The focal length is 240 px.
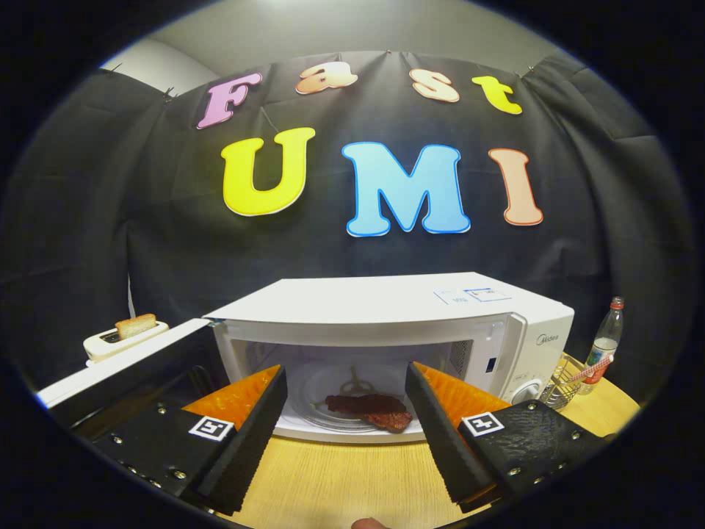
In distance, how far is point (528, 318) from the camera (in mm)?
163

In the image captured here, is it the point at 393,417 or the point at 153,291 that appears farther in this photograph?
the point at 153,291

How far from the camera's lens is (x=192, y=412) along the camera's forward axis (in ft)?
0.214

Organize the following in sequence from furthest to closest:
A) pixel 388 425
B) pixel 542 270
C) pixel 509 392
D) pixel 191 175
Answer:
1. pixel 191 175
2. pixel 542 270
3. pixel 388 425
4. pixel 509 392

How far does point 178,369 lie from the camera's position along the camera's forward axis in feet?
0.520

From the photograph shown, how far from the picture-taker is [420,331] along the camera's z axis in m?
0.194

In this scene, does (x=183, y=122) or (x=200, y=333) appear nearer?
(x=200, y=333)

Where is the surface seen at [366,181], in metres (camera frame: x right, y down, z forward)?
(0.038, -0.259, 0.622)

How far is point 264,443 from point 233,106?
1.056 meters

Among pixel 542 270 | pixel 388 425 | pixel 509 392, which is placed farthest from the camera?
pixel 542 270

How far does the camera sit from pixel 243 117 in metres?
0.635

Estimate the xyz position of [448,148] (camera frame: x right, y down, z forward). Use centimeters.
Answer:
(28.8, -40.3, 60.2)

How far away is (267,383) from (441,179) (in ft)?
2.229

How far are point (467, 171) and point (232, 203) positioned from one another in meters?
0.701

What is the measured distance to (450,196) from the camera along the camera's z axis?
0.612m

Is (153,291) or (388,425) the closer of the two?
(388,425)

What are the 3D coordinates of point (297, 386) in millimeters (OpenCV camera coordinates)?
(-94, 239, 356)

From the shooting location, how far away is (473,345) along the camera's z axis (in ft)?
0.629

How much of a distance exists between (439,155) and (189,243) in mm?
818

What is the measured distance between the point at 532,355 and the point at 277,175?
726 mm

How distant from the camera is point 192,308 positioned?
633 mm

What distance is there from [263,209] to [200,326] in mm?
510

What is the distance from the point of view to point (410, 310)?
0.220 meters
